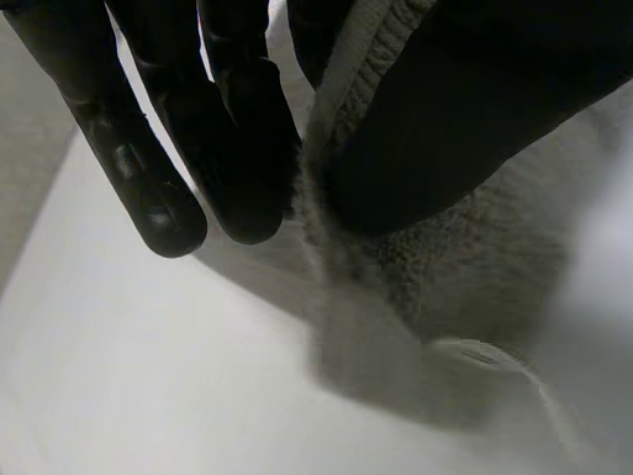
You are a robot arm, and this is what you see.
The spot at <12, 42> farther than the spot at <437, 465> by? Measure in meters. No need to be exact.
0.40 metres
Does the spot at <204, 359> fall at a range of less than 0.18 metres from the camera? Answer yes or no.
No
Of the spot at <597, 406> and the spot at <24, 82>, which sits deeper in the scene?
The spot at <24, 82>
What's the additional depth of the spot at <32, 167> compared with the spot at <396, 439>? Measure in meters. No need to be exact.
0.43 metres
